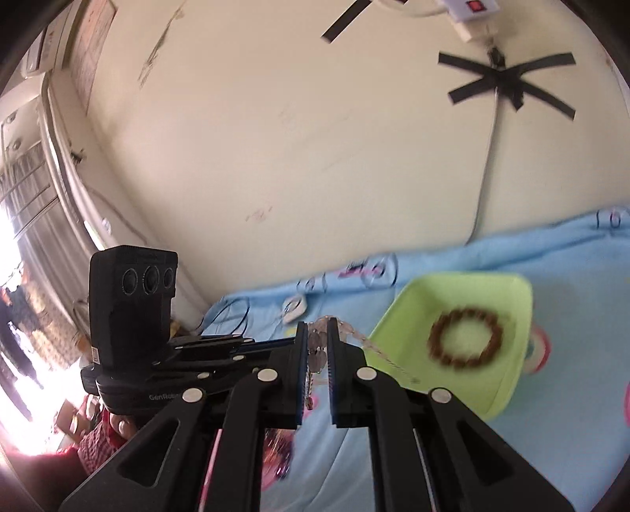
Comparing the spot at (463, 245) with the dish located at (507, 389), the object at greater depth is the spot at (463, 245).
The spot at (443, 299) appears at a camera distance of 28.8 centimeters.
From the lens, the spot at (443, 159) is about 27.1 centimeters away.
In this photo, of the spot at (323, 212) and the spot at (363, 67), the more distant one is the spot at (323, 212).
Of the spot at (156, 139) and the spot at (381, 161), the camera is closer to the spot at (381, 161).
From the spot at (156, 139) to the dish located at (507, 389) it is 79.8 centimeters.
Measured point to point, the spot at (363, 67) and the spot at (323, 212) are 25.5 centimeters apart.
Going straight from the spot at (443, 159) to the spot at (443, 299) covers 18.8 centimeters.
